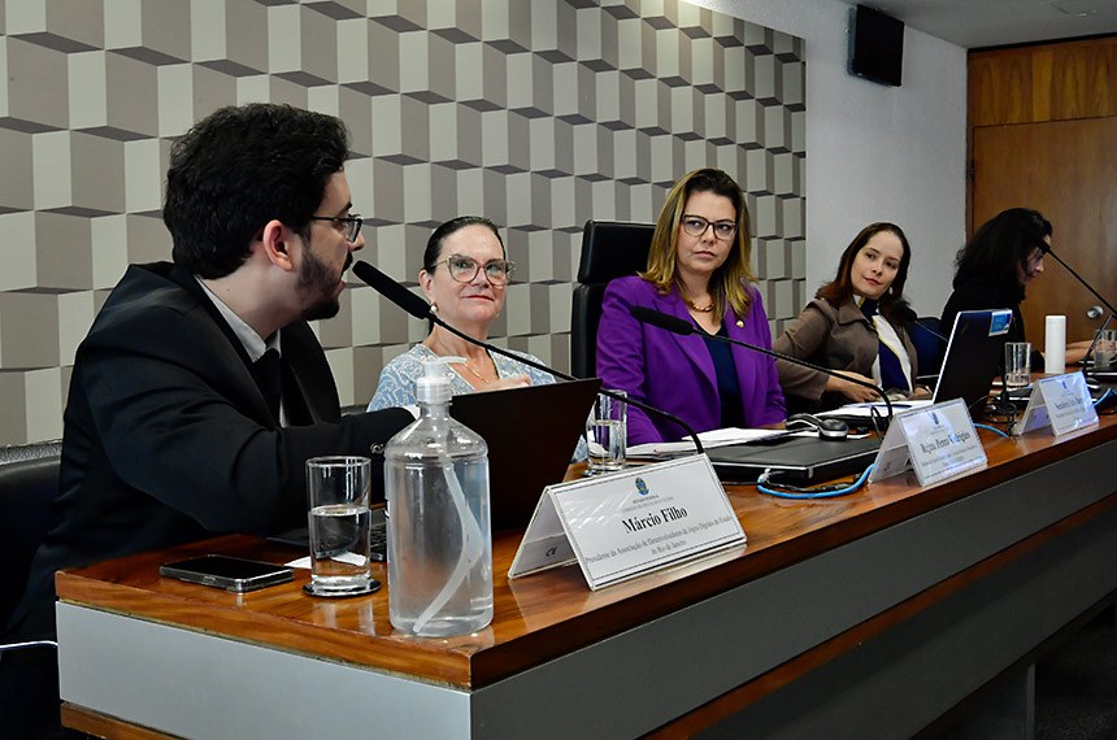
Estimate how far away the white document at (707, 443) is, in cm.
192.9
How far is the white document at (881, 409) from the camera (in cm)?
242.4
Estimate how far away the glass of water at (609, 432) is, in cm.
164.8
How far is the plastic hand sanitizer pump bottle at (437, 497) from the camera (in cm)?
94.0
